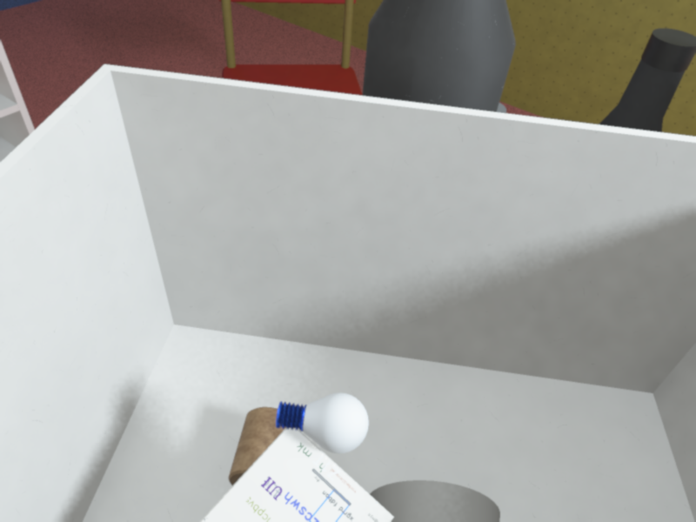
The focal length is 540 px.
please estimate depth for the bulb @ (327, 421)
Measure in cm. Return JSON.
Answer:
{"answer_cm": 26.2}
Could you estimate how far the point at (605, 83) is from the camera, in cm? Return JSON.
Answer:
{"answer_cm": 237.5}
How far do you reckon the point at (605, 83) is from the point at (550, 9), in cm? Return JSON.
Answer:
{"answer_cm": 40.3}
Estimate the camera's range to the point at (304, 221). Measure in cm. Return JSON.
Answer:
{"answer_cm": 34.8}
